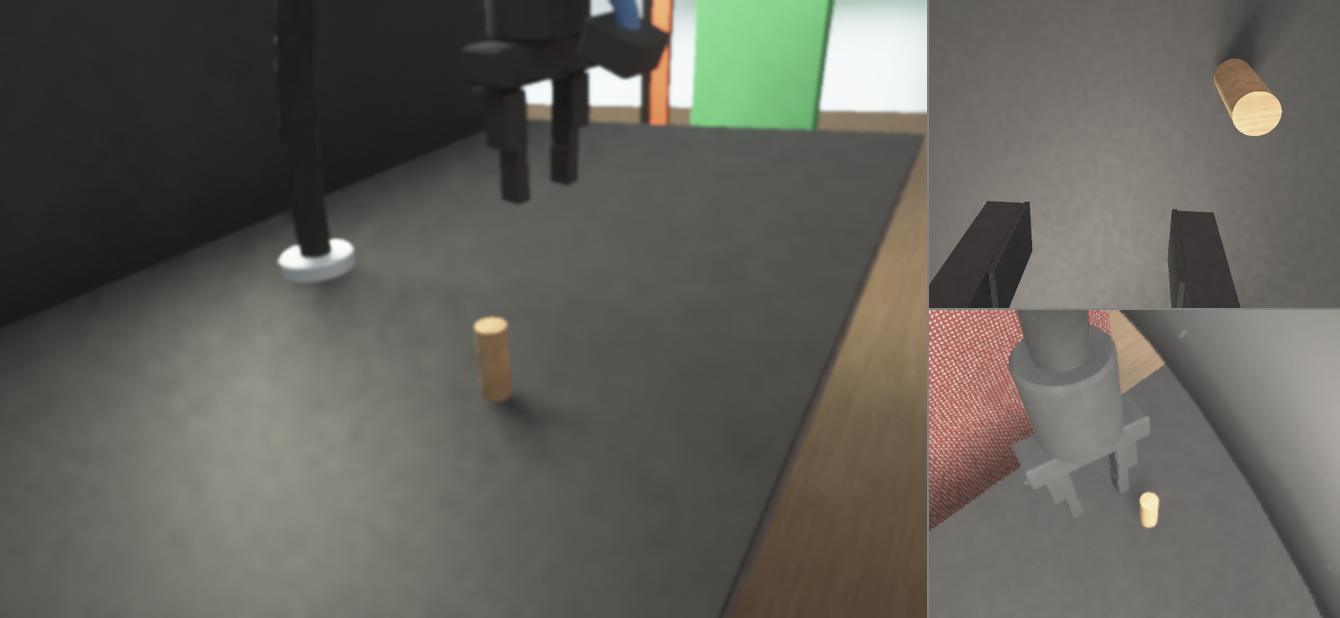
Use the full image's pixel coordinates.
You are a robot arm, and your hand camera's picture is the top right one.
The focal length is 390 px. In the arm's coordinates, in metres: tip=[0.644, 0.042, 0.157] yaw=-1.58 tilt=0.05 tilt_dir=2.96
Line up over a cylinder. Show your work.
Cylinder: pixel (1247, 98)
Going straight down, the gripper lands at: (1127, 80)
Error right in the image ≈ 0.063 m
Error up in the image ≈ 0.015 m, ignoring height (the point only appears below the landing spot because of the viewpoint)
Image right, in the arm's axes = (cos(yaw), sin(yaw)) = (cos(-1.58), sin(-1.58)) = (-0.009, -1.000)
Image up, in the arm's axes = (-sin(yaw), cos(yaw)) = (1.000, -0.009)
Move = error right × image right + error up × image up = 0.063 × (-0.009, -1.000) + 0.015 × (1.000, -0.009) = (0.014, -0.063) m
Goal = tip + move = (0.644, 0.042) + (0.014, -0.063) = (0.658, -0.021) m
Length of the move = √(0.014² + (-0.063)²) = 0.065 m
Lined up to begin with (within 0.02 m)? 0.065 ≥ 0.02, so no
